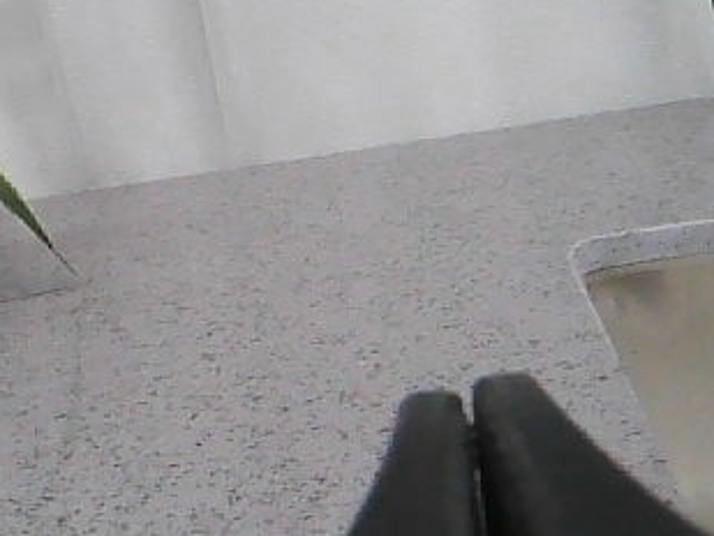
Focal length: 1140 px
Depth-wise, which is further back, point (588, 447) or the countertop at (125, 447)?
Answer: the countertop at (125, 447)
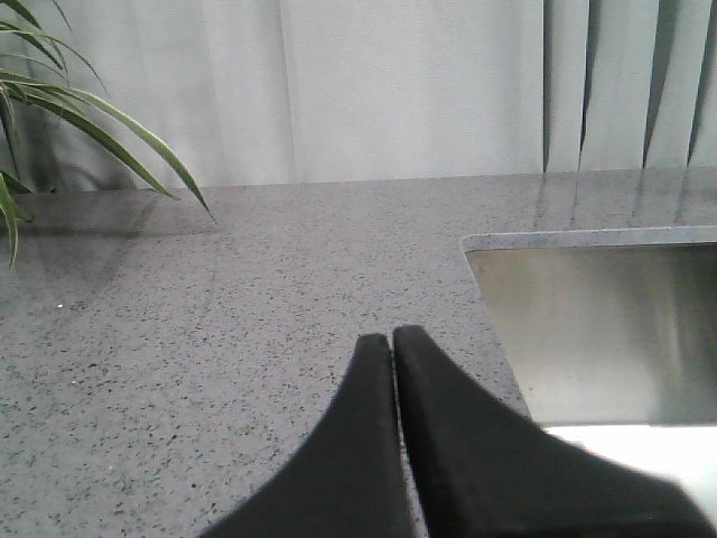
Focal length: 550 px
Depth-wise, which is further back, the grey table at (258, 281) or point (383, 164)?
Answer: point (383, 164)
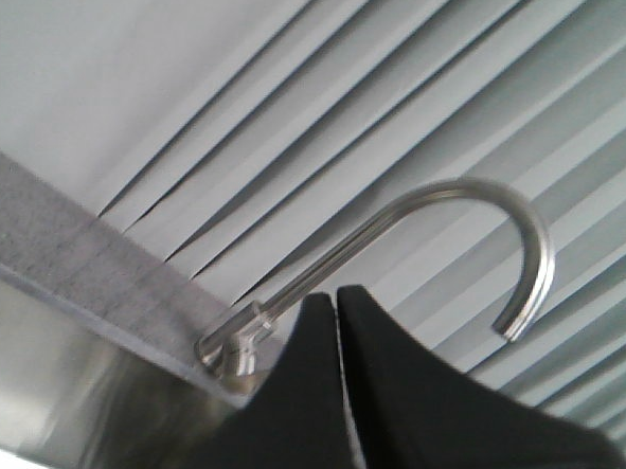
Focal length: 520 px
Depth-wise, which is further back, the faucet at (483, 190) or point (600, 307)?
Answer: point (600, 307)
